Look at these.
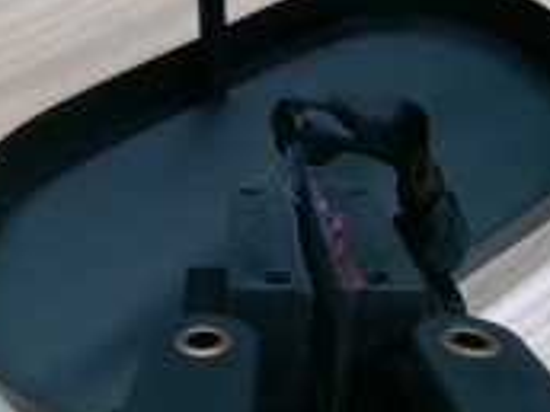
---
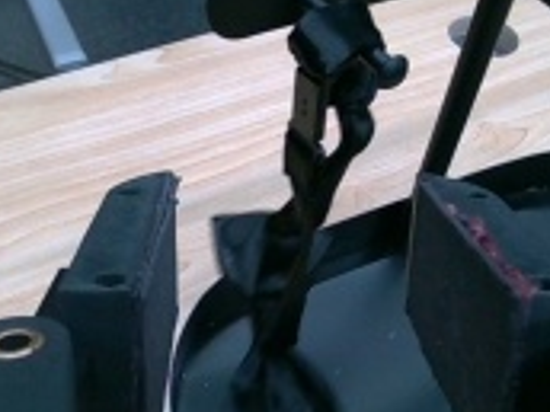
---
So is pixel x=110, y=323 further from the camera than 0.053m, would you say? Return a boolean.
True
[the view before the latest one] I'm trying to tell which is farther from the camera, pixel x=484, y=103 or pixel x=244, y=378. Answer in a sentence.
Checking pixel x=484, y=103 against pixel x=244, y=378, the farther from the camera turns out to be pixel x=484, y=103.
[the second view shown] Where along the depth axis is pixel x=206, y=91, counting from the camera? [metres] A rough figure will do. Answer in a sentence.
The distance from the camera to pixel x=206, y=91 comes out to 0.44m.
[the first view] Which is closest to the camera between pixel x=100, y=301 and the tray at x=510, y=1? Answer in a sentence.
Of pixel x=100, y=301 and the tray at x=510, y=1, the lower depth value goes to pixel x=100, y=301.
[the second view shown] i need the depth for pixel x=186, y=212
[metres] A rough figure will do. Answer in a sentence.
Relative to the camera, pixel x=186, y=212 sits at a depth of 0.37m.
